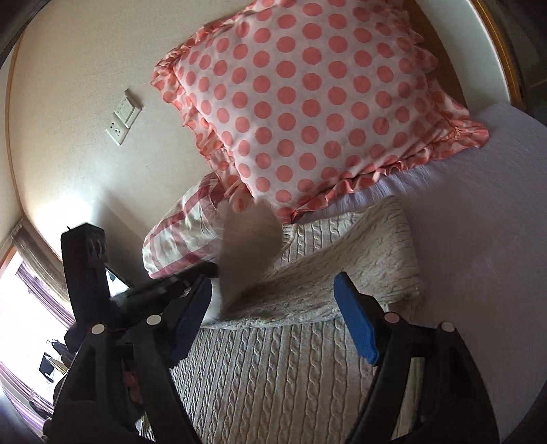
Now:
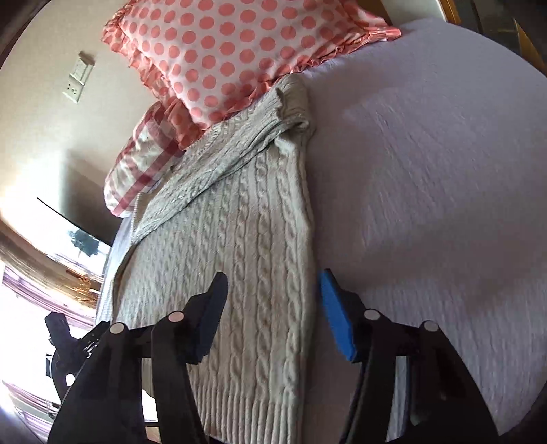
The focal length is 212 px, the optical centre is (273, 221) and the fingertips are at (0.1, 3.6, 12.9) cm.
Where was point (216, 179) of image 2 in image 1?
[300, 322]
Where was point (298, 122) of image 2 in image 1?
[411, 292]
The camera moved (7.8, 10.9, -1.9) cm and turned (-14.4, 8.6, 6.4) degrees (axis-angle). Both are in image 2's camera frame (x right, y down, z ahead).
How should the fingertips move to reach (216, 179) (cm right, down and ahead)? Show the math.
Same point in image 1: (300, 322)
Lens distortion: too large to triangulate
Depth by eye ≈ 26.2 cm
Right of the camera ≈ -7.3 cm
Down from the camera ≈ -5.5 cm
From the fingertips = (right, down, depth) − fingertips = (-7.3, -5.5, 26.2) − (0.1, 3.6, 12.9) = (-7.4, -9.1, 13.3) cm
Between the fingers? no
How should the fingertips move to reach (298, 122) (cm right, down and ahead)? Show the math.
Same point in image 1: (411, 292)
Lens distortion: too large to triangulate
Depth by eye ≈ 19.6 cm
Right of the camera ≈ 2.6 cm
Down from the camera ≈ -10.0 cm
From the fingertips = (right, down, depth) − fingertips = (2.6, -10.0, 19.6) − (0.1, 3.6, 12.9) = (2.5, -13.6, 6.7) cm
Between the fingers? no
